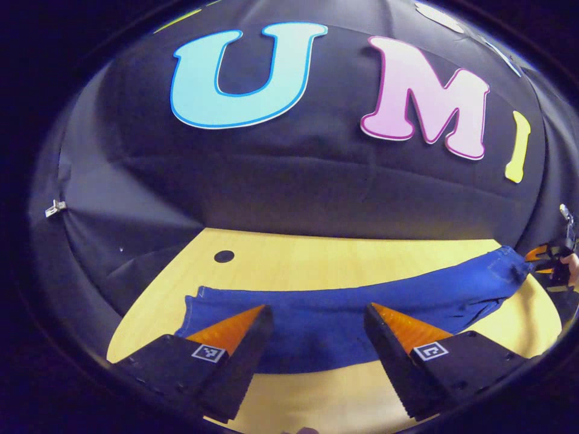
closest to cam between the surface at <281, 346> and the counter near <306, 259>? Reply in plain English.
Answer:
The surface at <281, 346> is nearer.
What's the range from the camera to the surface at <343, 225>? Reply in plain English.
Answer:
Its depth is about 491 mm.
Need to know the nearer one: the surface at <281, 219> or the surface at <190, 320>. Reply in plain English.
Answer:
The surface at <190, 320>, by the look of it.
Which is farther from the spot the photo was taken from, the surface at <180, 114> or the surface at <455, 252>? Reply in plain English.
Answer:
The surface at <455, 252> is farther.
